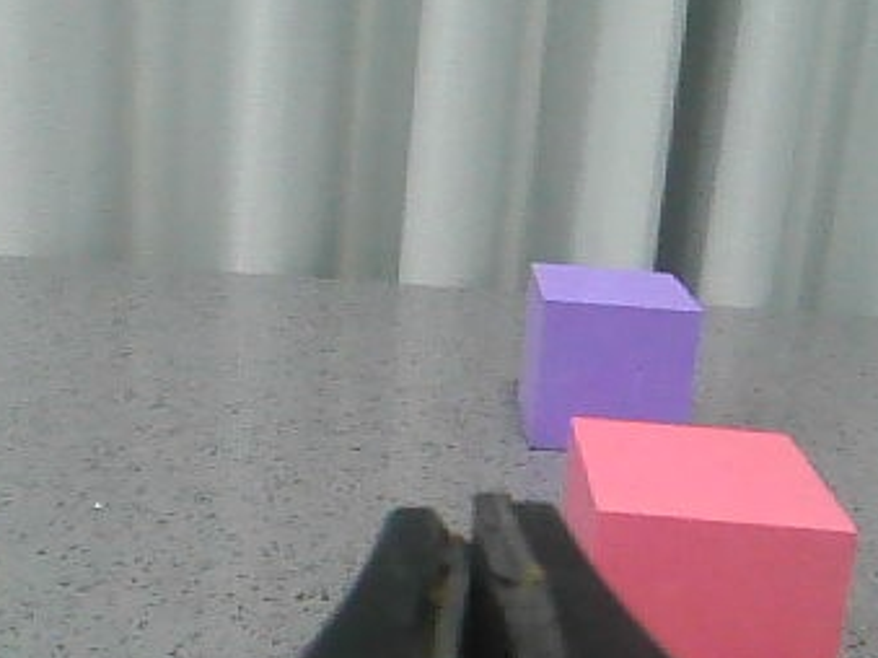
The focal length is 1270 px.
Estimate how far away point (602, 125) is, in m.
0.717
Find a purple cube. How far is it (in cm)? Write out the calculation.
Pixel: (609, 351)
Opposite edges: (523, 353), (696, 367)
Size in pixels = √((696 − 523)² + (367 − 353)²) = 174 px
True size ≈ 6.6 cm
Distance from the camera = focal length × true size ÷ size in pixels = 1270 × 6.6 ÷ 174 = 48.2 cm
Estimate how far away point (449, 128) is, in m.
0.697
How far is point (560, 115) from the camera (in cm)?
72.5
